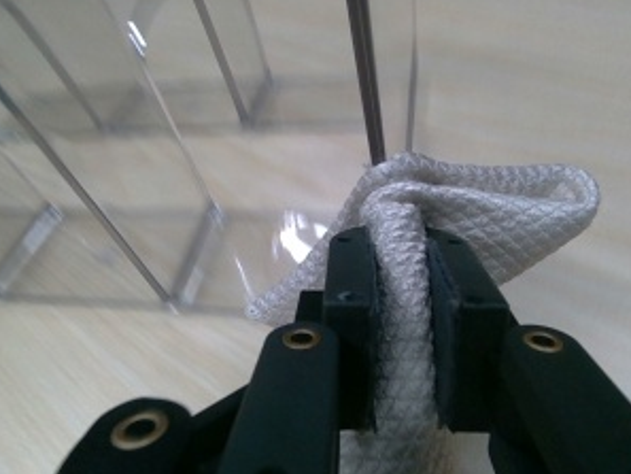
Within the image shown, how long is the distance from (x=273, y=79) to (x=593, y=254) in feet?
0.606

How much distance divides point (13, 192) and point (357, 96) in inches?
6.99

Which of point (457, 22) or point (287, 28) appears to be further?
point (287, 28)

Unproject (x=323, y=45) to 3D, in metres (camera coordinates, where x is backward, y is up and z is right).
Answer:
(-0.271, 0.113, 0.005)

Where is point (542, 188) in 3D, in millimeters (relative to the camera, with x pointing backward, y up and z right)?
(-117, 13, 60)

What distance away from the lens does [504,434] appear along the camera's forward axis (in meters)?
0.067

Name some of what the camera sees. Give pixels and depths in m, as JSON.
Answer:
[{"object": "white cloth", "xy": [493, 202], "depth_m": 0.101}]

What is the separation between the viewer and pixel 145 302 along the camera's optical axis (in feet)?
0.579

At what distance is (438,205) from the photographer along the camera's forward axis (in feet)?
0.342

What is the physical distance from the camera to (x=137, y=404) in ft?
0.202

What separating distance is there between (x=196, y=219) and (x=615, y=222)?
6.41 inches

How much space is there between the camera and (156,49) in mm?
306

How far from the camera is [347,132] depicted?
216 mm

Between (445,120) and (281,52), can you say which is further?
(281,52)

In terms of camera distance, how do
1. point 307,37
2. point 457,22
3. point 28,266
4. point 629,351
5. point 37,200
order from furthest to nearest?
1. point 307,37
2. point 457,22
3. point 37,200
4. point 28,266
5. point 629,351

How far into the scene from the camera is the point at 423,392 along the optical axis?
3.11 inches

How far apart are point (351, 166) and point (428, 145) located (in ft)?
0.116

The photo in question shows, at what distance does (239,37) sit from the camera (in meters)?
0.298
